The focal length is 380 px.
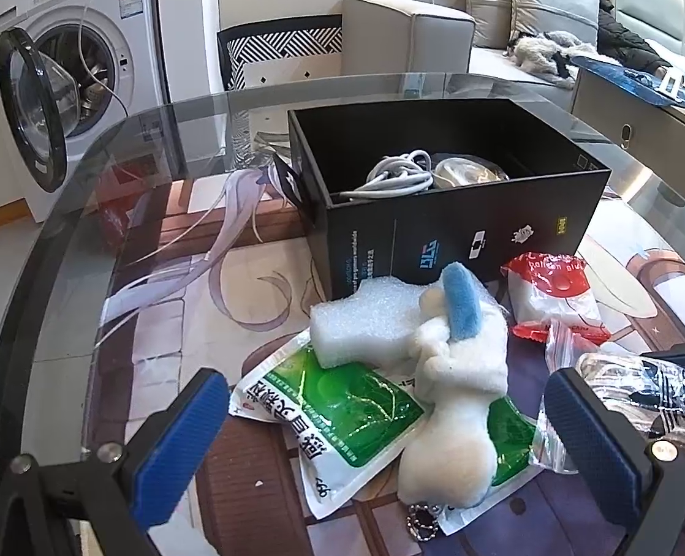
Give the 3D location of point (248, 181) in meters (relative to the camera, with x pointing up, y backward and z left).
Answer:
(0.080, -0.304, 0.081)

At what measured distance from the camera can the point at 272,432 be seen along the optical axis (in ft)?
0.520

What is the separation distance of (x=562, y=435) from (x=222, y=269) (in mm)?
206

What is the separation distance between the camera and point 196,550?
11.8 centimetres

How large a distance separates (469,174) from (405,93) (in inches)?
13.32

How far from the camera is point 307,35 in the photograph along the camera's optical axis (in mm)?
1325

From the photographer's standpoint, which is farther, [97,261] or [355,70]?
[355,70]

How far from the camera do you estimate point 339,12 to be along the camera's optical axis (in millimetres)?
1288

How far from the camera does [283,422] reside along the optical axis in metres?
0.149

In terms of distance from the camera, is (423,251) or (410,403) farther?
(423,251)

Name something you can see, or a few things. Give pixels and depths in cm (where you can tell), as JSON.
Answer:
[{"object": "washing machine", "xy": [72, 57]}, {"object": "white cable", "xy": [397, 173]}, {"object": "green pack", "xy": [336, 406], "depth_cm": 15.2}, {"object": "white foam block", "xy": [360, 326], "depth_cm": 15.9}, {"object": "open black box", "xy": [452, 222], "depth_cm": 17.3}, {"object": "white plush toy", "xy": [464, 375], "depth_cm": 12.8}]

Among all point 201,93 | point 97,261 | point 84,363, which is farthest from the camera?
point 201,93

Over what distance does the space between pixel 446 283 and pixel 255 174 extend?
0.719 ft

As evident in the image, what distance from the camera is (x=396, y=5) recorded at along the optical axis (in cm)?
83.8

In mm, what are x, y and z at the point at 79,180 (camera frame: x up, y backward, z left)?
(104, -339, 301)

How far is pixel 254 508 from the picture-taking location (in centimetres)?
13.3

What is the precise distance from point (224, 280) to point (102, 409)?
0.108 m

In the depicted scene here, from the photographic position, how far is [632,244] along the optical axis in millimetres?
242
